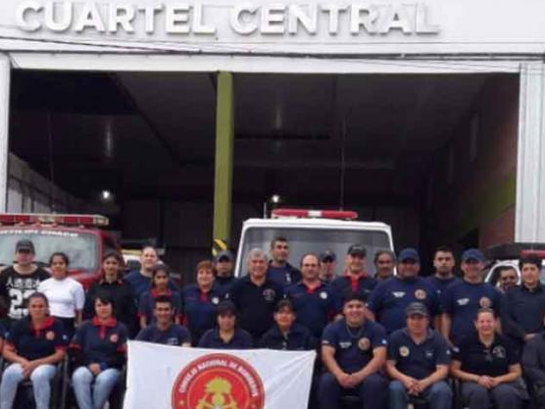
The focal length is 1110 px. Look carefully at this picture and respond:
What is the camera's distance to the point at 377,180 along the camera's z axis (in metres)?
34.9

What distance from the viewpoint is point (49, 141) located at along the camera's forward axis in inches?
1176

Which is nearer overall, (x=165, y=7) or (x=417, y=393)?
(x=417, y=393)

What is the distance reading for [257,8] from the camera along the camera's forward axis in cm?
1828

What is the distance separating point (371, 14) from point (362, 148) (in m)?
13.0

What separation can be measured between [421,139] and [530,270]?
19.3 meters

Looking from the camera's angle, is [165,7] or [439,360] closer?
[439,360]

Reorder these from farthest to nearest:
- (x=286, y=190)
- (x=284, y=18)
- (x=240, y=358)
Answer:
(x=286, y=190), (x=284, y=18), (x=240, y=358)

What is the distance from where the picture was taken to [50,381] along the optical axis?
31.6ft

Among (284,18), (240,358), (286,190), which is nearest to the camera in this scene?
(240,358)

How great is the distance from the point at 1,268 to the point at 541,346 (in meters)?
6.13

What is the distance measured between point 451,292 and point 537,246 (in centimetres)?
452

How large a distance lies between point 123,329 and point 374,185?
25498 millimetres

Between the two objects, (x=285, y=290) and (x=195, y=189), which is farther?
(x=195, y=189)

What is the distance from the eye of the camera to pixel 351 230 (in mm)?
11833

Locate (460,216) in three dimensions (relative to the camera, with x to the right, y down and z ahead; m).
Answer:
(4.67, 0.29, 27.76)

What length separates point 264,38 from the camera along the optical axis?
1835 centimetres

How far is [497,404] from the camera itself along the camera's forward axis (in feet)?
31.3

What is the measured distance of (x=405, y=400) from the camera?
9486 mm

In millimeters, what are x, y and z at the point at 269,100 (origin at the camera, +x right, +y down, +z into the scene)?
(-75, -2260, 24161)

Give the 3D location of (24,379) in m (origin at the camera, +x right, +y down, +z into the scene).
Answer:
(-2.17, 1.52, 9.66)

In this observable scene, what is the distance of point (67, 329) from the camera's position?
1044 cm

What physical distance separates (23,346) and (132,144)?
21.9 meters
